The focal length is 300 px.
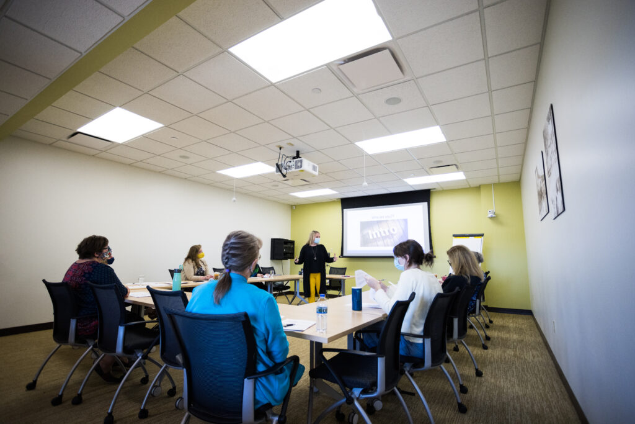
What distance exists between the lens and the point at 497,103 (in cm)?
352

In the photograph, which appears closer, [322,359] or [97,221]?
[322,359]

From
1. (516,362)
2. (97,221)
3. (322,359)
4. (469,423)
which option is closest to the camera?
(322,359)

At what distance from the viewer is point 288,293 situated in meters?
9.53

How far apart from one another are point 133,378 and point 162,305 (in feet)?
4.84

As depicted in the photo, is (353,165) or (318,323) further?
(353,165)

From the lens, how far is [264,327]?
4.64 ft

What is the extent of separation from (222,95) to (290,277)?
4.29 metres

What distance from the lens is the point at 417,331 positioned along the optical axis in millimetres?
2240

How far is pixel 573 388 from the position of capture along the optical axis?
2385mm

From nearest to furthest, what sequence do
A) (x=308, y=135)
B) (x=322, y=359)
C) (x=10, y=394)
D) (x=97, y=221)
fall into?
(x=322, y=359)
(x=10, y=394)
(x=308, y=135)
(x=97, y=221)

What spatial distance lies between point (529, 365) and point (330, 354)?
2.18 meters

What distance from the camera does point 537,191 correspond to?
379cm

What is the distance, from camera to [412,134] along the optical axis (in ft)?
14.6

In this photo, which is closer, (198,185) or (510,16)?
(510,16)

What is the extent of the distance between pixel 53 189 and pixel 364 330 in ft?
18.7

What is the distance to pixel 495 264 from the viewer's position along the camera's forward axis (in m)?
6.89

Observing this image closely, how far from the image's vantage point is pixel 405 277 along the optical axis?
7.64 ft

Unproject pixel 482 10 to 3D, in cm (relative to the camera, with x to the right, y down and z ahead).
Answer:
(120, -147, 220)

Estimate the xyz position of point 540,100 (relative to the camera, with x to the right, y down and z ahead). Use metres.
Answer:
(2.18, -1.09, 2.94)

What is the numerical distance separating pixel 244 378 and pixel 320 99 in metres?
2.95

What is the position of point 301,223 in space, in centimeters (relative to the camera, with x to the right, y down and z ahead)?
(-55, 40, 1016)

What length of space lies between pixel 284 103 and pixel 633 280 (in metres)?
3.26
